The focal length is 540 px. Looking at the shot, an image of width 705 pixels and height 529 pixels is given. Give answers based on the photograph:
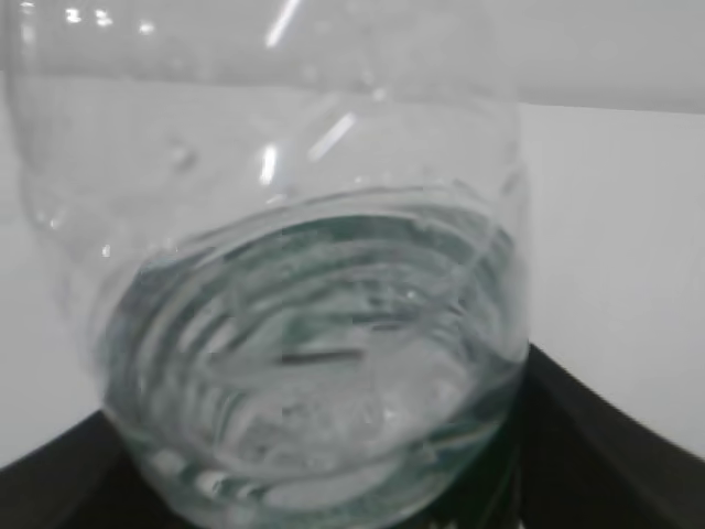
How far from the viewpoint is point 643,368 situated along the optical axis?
16.6cm

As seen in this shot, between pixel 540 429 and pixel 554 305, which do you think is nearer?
pixel 540 429

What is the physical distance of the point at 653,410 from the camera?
0.15 meters

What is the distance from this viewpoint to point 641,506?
0.06 metres

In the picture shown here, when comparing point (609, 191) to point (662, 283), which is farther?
point (609, 191)

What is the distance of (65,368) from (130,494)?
0.15 meters

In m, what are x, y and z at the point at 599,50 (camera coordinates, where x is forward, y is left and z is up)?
(0.321, -0.144, 0.114)

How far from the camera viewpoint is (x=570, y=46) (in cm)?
32.8

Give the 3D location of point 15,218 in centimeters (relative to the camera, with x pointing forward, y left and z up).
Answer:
(31.4, 19.5, 1.5)

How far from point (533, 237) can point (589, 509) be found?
0.16 meters

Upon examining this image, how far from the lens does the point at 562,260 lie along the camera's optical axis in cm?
21.4

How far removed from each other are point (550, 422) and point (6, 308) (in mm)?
243

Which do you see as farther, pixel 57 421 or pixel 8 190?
pixel 8 190

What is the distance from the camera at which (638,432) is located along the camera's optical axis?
80 millimetres

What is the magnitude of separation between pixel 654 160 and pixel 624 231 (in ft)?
0.21

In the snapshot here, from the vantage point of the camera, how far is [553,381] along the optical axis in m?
0.10

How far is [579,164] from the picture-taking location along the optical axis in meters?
0.27
